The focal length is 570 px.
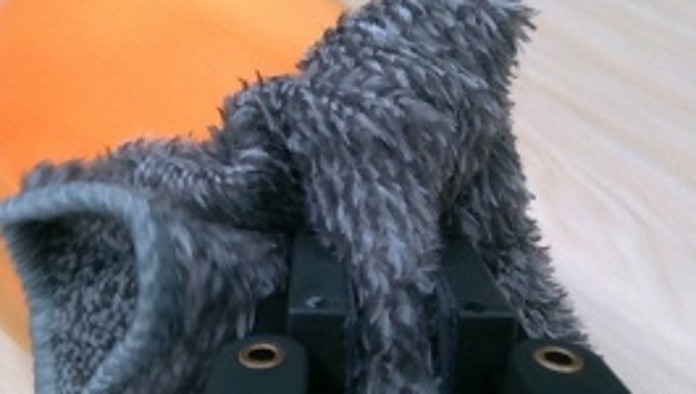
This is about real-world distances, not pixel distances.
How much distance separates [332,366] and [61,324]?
5.1 centimetres

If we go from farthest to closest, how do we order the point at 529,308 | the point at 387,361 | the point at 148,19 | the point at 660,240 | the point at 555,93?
the point at 555,93
the point at 660,240
the point at 148,19
the point at 529,308
the point at 387,361

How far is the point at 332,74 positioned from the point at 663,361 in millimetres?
131

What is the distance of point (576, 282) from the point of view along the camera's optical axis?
0.588ft

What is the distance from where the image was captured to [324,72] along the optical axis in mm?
90

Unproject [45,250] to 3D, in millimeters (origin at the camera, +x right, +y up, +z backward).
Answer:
(-51, -9, -94)

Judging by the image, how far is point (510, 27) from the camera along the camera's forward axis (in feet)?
0.295

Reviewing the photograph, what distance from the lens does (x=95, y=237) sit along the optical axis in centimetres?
9.2

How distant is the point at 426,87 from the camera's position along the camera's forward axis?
0.087 meters

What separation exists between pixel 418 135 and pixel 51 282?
2.60 inches

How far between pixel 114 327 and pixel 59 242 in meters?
0.018

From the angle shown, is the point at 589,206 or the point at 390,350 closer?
the point at 390,350

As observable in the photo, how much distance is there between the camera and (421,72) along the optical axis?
8.7 cm

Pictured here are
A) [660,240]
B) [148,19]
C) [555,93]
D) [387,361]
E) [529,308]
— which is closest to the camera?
[387,361]

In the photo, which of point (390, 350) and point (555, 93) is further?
point (555, 93)

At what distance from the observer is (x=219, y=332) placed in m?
0.088

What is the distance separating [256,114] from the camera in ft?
0.295

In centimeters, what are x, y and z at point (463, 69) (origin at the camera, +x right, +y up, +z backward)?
(1.8, 2.0, -9.0)

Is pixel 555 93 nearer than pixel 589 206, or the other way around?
pixel 589 206

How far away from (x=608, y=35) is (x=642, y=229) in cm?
11.1

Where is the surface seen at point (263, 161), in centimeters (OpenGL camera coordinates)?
(-1.3, 0.5, -8.9)

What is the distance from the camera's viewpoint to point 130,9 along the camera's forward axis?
149 millimetres

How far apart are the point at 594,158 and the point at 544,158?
0.017 metres
